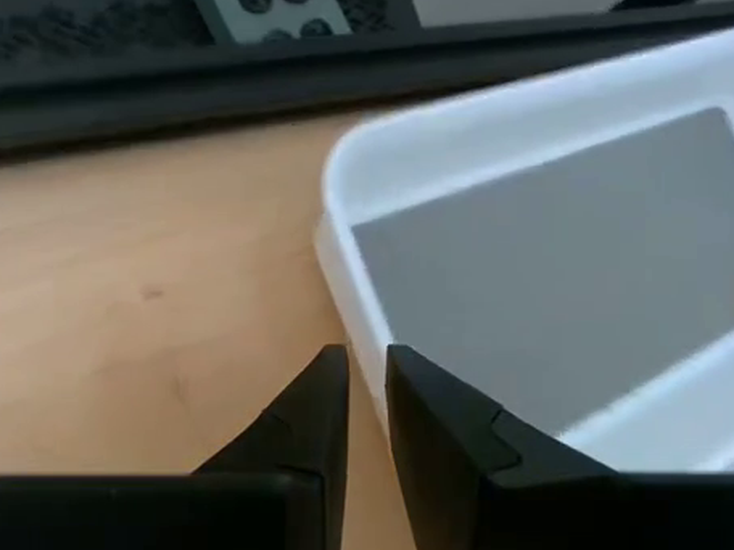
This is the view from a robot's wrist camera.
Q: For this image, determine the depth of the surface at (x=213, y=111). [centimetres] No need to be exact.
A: Looks like 15 centimetres.
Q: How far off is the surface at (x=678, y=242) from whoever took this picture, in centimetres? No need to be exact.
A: 23 centimetres from the camera.
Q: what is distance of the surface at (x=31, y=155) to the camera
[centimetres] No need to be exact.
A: Around 14 centimetres.
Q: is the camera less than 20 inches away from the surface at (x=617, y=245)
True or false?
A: True
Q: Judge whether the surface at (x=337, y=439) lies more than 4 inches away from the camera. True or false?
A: False
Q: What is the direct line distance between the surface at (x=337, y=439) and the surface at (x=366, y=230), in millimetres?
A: Best guess: 105 millimetres.
